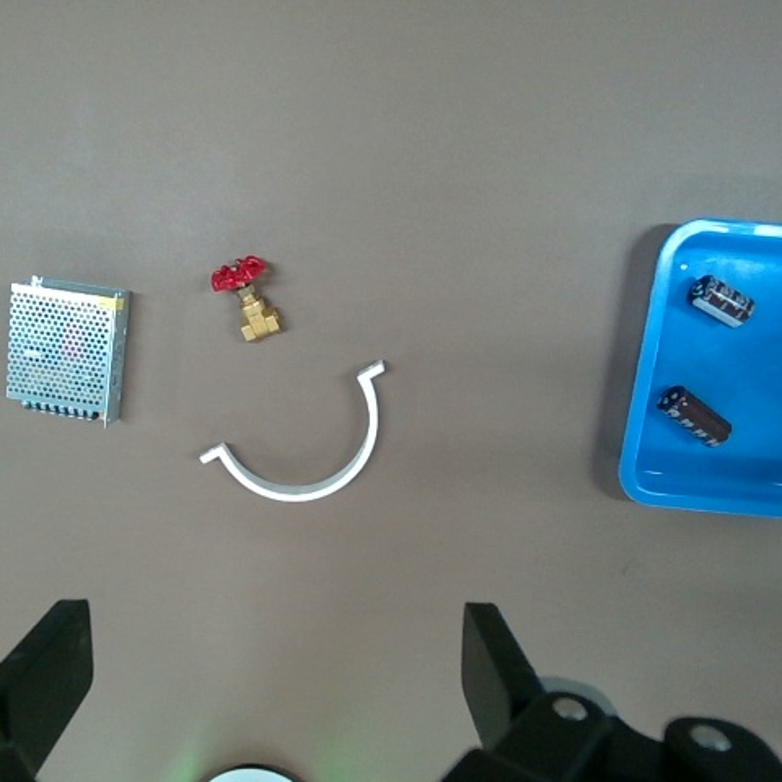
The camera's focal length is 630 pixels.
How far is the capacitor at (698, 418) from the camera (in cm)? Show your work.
Actual span ≈ 7.0 cm
Opposite edges: (665, 393), (726, 440)
Span in pixels = √((726 - 665)² + (440 - 393)²) = 77 px
Depth = focal length × actual span / span in pixels = 630 × 7.0 / 77 = 57.3 cm
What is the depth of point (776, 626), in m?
0.65
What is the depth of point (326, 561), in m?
0.66
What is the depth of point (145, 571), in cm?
66.9
